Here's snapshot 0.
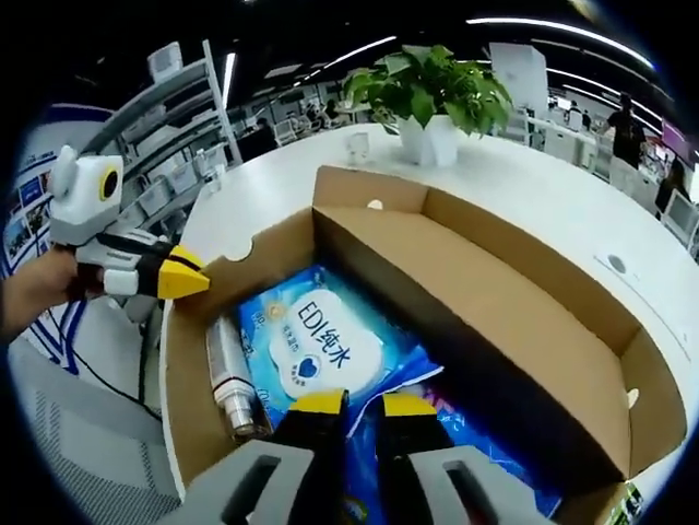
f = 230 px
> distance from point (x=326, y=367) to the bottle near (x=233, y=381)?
The 3D distance between point (x=326, y=367) and the bottle near (x=233, y=381) comes to 2.8 inches.
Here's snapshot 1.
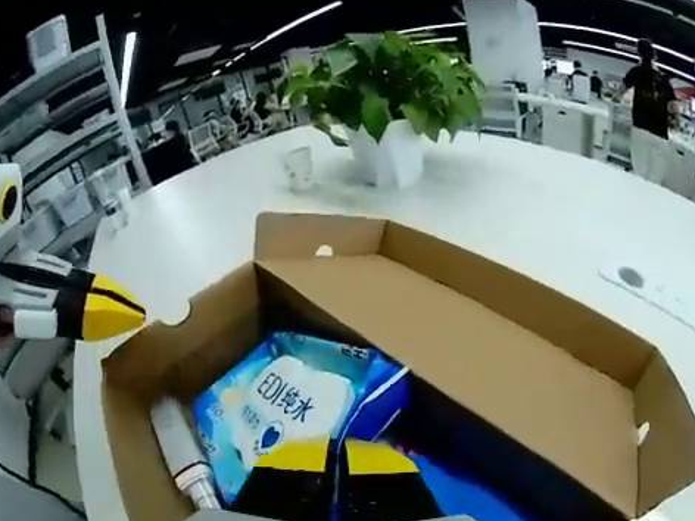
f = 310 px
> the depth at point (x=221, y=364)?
Point (x=221, y=364) has a depth from the camera of 9.6 inches.
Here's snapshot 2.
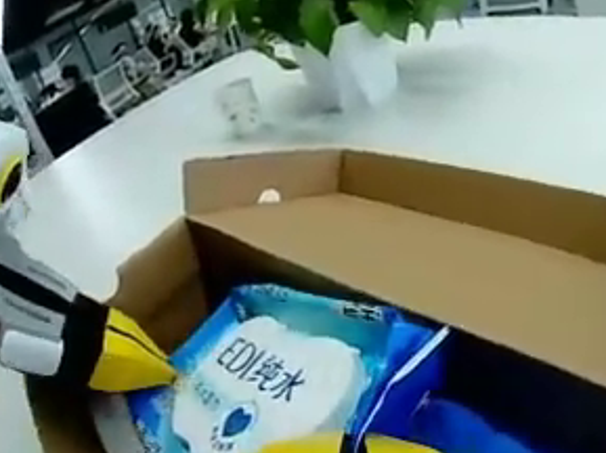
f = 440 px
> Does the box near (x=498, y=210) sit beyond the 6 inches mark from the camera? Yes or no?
yes
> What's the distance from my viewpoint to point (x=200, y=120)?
The camera sees point (x=200, y=120) at a depth of 36.9 inches.
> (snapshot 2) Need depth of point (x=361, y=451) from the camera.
From the lens, point (x=361, y=451) is about 3.8 inches away.
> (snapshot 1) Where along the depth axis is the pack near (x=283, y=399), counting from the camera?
Relative to the camera, the pack near (x=283, y=399) sits at a depth of 5.9 inches.
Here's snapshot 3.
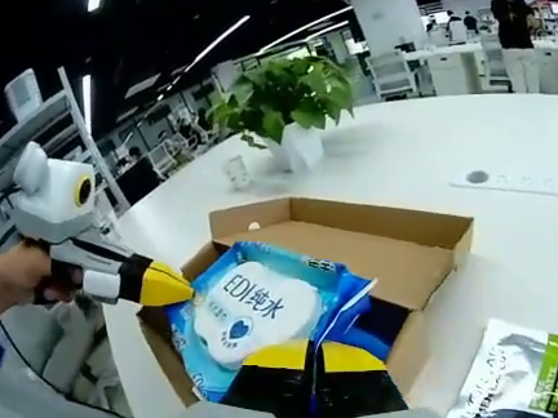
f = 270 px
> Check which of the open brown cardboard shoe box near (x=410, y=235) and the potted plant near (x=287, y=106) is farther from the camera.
Of the open brown cardboard shoe box near (x=410, y=235) and the potted plant near (x=287, y=106), the more distant from the viewpoint is the potted plant.
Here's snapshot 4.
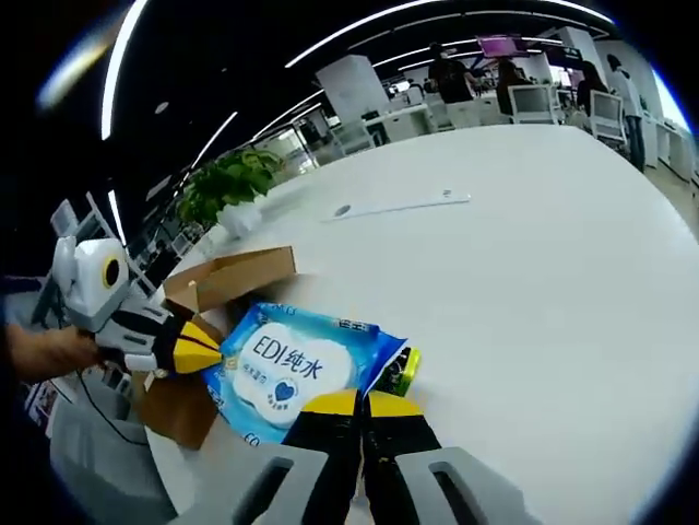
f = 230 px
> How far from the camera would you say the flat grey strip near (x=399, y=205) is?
Seen from the camera, the flat grey strip near (x=399, y=205) lies at a depth of 14.8 inches.
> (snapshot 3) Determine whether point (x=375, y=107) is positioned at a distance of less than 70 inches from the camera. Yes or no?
yes
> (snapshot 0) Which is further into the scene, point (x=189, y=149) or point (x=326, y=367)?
Comparing point (x=189, y=149) with point (x=326, y=367), the object at greater depth is point (x=189, y=149).
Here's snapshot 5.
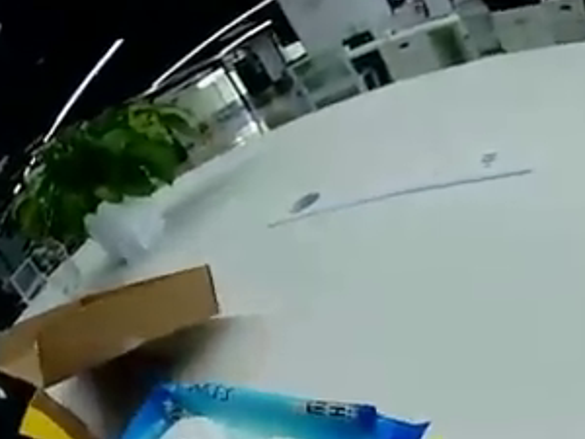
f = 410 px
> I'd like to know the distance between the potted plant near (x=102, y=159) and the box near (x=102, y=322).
distance from the potted plant near (x=102, y=159) to the box near (x=102, y=322) is roughly 20.7 inches
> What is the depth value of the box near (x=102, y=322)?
Looking through the camera, the box near (x=102, y=322) is about 9.3 inches away.
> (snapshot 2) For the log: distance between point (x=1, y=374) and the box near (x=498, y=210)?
Taking depth into account, point (x=1, y=374) and the box near (x=498, y=210) are 20.4 inches apart.
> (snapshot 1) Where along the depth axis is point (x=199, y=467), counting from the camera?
In camera coordinates, point (x=199, y=467) has a depth of 6.1 inches.
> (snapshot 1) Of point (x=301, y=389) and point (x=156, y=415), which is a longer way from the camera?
Of the two, point (x=301, y=389) and point (x=156, y=415), the farther is point (x=156, y=415).
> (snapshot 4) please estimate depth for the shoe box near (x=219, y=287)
The distance from the camera to the shoe box near (x=219, y=287) is 8.6 inches.
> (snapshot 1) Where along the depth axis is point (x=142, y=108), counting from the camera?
The distance between the lens and point (x=142, y=108) is 173.4 inches.
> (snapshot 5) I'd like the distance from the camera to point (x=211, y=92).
The image puts point (x=211, y=92) at a depth of 243.5 inches.
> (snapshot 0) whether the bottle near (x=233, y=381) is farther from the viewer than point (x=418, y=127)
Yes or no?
no
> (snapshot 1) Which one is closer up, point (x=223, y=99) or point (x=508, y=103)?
Looking at point (x=223, y=99) and point (x=508, y=103), the camera sits closer to point (x=508, y=103).
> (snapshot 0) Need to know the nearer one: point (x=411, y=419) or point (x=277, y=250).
Of point (x=411, y=419) and point (x=277, y=250), the one in front from the camera's view is point (x=411, y=419).
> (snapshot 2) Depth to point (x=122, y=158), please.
The image puts point (x=122, y=158) at a depth of 37.1 inches.
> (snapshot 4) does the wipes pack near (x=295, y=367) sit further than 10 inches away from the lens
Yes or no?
no
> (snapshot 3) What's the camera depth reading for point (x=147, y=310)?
The z-distance from the camera to point (x=147, y=310) is 12.2 inches.
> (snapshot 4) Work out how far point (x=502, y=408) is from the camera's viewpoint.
Point (x=502, y=408) is at a depth of 4.5 inches.
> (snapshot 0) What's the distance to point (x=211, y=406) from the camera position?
Point (x=211, y=406) has a depth from the camera of 4.8 inches.
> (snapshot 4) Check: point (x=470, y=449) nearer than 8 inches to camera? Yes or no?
yes
